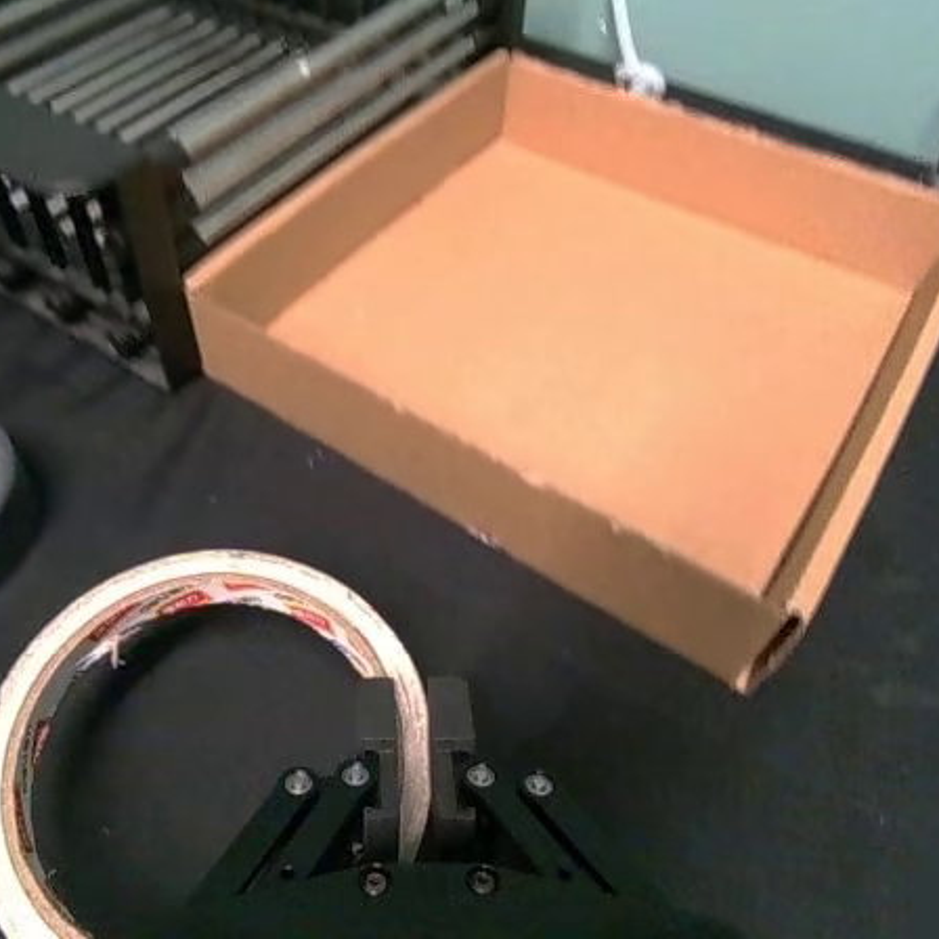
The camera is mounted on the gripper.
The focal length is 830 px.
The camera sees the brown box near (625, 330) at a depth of 11.8 inches.
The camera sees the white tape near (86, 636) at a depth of 7.3 inches.
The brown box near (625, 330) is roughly 8.0 inches across.
